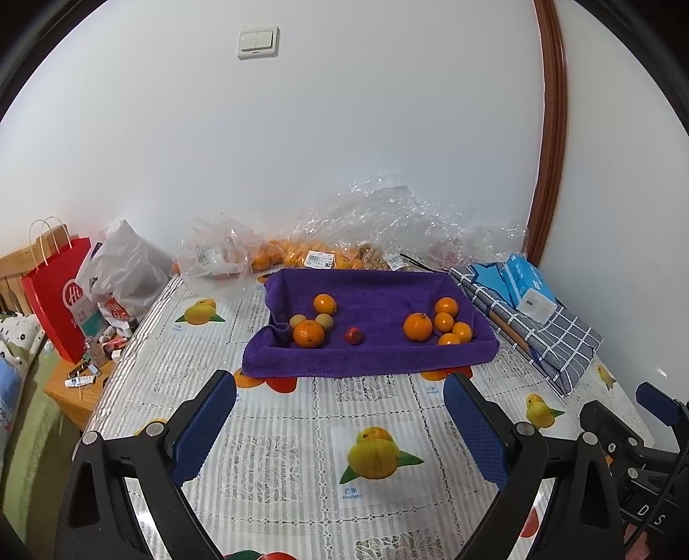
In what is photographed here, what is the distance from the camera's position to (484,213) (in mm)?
619

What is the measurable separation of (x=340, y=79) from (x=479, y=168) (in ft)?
1.328

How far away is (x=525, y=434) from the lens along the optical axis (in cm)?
6.0

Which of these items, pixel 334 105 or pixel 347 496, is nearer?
pixel 347 496

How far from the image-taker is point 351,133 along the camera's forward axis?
0.498m

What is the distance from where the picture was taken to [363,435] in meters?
0.254

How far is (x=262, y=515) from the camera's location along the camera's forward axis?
169mm

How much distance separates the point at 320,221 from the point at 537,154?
2.196 feet

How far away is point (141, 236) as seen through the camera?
554 millimetres

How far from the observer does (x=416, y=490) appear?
0.652 ft

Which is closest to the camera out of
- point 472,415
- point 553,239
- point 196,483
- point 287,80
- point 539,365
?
point 472,415

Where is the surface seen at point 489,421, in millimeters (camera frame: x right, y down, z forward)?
(49, 40, 70)

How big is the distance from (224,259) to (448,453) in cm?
42.4

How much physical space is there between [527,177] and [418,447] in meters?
0.761

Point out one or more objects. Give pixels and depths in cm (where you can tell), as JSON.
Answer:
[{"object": "small red fruit", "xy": [353, 335], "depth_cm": 35.8}, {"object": "purple towel-lined tray", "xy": [370, 362], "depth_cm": 31.5}, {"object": "blue tissue pack", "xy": [530, 284], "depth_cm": 40.2}, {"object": "folded checked cloth", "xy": [538, 332]}, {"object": "red paper bag", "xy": [56, 302]}]

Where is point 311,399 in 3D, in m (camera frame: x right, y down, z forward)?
(-0.033, 0.117, 0.290)

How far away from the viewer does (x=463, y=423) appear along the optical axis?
0.085 m

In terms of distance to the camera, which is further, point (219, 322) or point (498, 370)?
point (219, 322)
